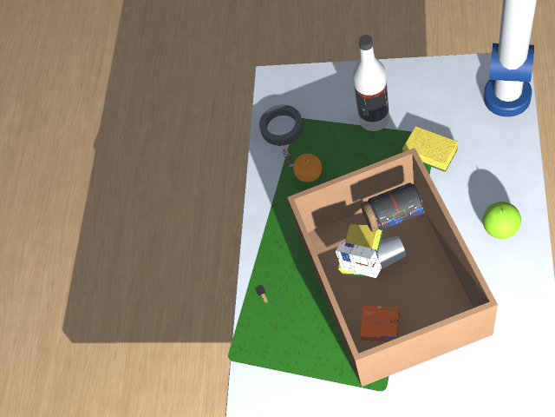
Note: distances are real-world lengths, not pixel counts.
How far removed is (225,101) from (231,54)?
0.22m

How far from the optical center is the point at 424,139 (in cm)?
202.9

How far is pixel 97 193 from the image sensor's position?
303.3 centimetres

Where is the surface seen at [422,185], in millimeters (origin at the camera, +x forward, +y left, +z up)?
(1873, -321, 51)

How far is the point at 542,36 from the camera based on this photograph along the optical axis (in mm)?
3043

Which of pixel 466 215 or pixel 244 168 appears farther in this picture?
pixel 244 168

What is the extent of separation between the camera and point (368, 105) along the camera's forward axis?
2007 mm

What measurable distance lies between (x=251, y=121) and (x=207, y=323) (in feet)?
2.69

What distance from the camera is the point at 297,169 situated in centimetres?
202.0

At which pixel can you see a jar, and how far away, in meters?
[392, 207], 1.791 meters

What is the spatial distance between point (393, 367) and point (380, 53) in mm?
1640

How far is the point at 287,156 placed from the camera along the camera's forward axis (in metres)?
2.09

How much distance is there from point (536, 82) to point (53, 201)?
1758mm

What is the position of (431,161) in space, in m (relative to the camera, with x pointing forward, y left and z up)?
(2.003, -0.363, 0.112)

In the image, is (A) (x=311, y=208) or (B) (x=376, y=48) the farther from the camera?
(B) (x=376, y=48)

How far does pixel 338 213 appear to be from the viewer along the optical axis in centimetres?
196.4

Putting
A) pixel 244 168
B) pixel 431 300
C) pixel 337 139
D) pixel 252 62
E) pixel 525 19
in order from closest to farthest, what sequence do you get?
1. pixel 525 19
2. pixel 431 300
3. pixel 337 139
4. pixel 244 168
5. pixel 252 62

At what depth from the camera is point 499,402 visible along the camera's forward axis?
173.7cm
